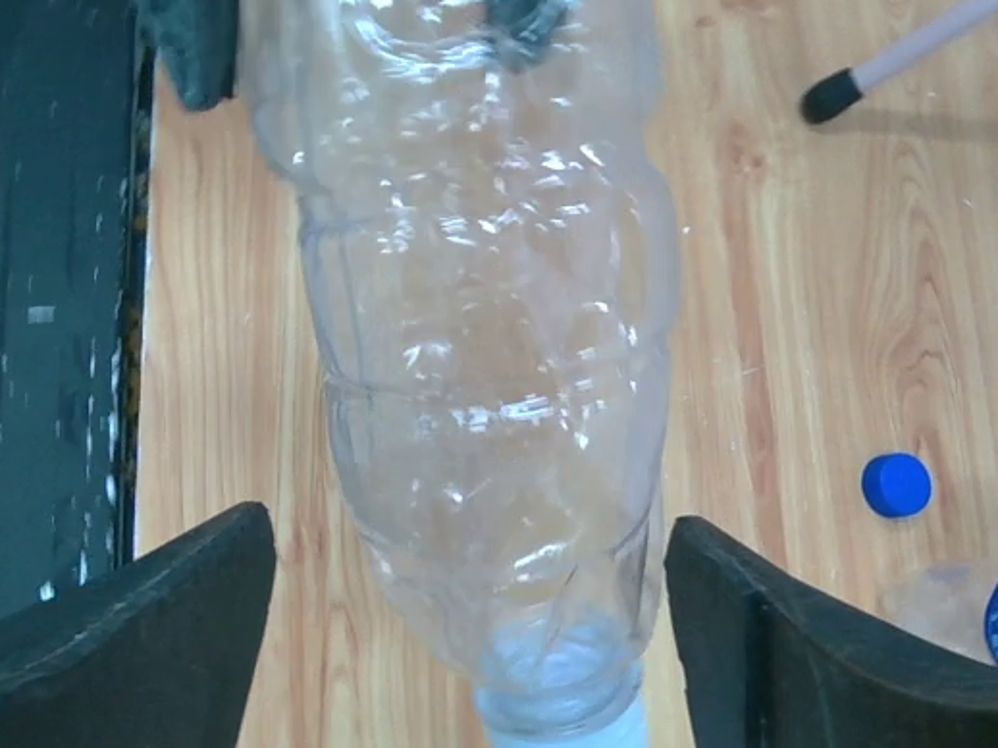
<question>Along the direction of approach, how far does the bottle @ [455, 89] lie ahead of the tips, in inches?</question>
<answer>approximately 0.6 inches</answer>
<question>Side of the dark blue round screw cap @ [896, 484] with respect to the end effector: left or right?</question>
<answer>right</answer>
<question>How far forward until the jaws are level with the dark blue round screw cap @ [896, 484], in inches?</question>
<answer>approximately 5.6 inches</answer>
